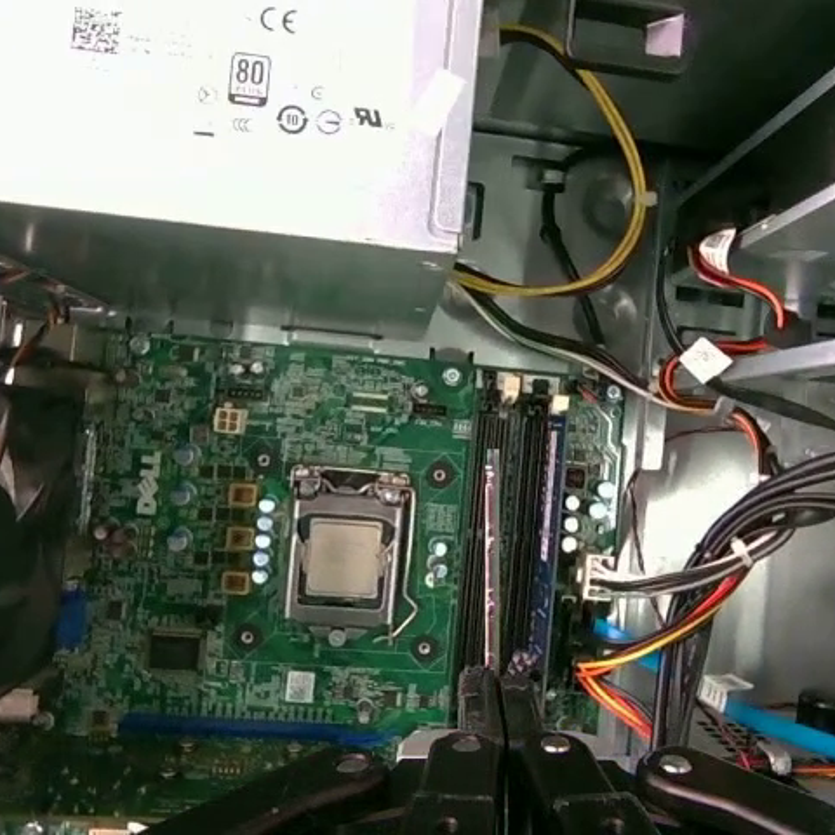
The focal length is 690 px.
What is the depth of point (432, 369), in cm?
30.2
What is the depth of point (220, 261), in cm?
18.9
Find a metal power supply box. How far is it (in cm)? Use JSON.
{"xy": [242, 164], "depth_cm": 15.6}
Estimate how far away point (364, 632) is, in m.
0.293
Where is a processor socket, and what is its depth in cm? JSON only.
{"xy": [350, 514], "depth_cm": 29.2}
